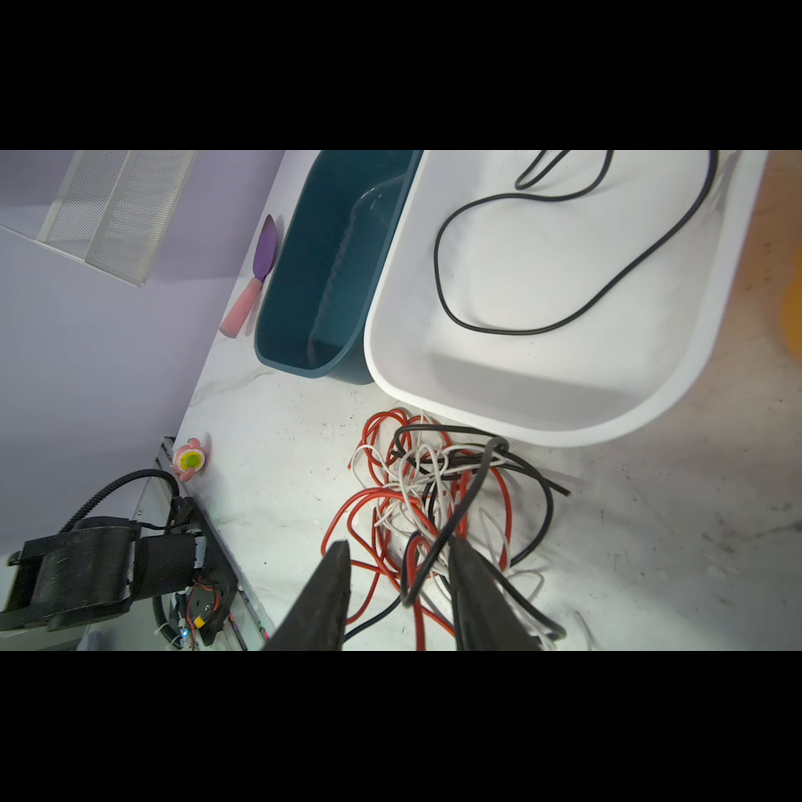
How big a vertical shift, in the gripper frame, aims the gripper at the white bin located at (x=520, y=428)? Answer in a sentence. Offset is 2.2 centimetres up.
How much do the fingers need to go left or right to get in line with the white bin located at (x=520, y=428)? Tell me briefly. 5.4 centimetres right.
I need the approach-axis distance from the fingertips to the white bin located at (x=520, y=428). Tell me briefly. 3.7 centimetres or so.
